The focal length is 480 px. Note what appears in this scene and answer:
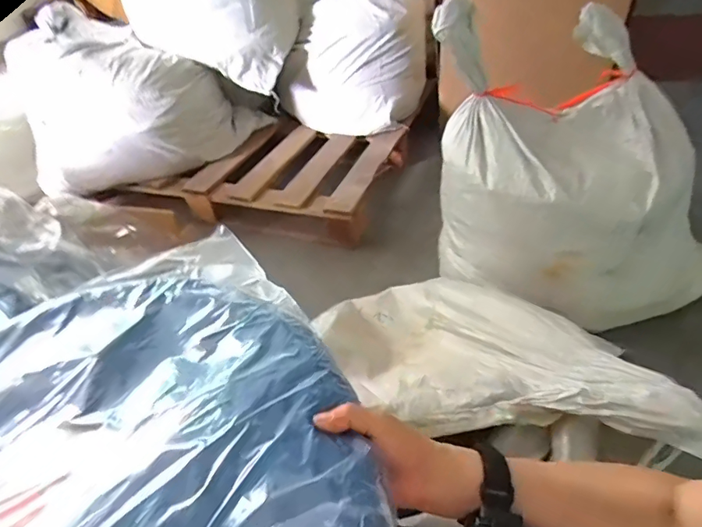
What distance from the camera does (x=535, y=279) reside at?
111.8cm

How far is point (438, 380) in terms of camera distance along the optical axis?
0.81 meters

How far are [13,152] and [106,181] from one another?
1.03 m

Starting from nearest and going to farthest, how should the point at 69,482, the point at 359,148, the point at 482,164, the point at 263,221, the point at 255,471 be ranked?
the point at 255,471 → the point at 69,482 → the point at 482,164 → the point at 263,221 → the point at 359,148

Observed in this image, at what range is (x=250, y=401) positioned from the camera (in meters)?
0.40

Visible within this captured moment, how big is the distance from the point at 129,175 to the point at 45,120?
0.864 feet

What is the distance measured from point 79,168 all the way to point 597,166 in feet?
4.96

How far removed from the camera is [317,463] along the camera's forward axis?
0.36m

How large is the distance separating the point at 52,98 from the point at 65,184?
275 millimetres

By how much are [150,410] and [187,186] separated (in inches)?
53.38

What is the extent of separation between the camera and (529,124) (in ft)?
3.29

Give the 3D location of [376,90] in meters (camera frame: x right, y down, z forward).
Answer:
(0.088, -0.577, 1.599)

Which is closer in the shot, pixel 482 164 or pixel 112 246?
pixel 112 246

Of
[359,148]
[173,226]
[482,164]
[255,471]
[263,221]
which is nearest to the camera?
[255,471]

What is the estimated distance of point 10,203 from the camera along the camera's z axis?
2.695ft

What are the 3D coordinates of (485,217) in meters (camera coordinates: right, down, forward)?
(0.299, -0.100, 1.038)

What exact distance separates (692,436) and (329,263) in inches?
44.07

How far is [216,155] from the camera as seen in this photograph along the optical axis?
67.25 inches

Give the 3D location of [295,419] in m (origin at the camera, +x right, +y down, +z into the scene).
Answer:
(-0.044, 0.125, 0.385)

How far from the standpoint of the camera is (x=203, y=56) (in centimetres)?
167.1

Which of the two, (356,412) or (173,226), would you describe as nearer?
(356,412)

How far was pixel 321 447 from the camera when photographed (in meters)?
0.37

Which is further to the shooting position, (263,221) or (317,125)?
(317,125)
